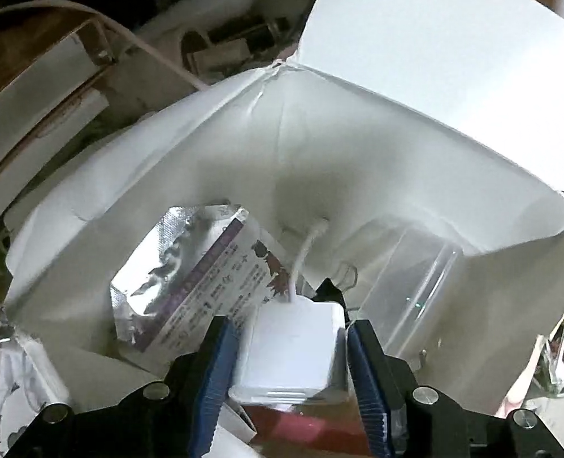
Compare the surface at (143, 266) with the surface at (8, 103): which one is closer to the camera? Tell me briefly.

The surface at (143, 266) is closer.

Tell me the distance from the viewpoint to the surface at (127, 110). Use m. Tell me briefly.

I'd estimate 0.233 m.

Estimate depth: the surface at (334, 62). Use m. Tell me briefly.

Somewhere near 0.133 m.

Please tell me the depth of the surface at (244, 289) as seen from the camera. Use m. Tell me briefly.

Estimated at 0.150 m.

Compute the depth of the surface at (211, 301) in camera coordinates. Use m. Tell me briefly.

Maybe 0.143 m.

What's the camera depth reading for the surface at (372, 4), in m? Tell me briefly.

Estimated at 0.120 m.

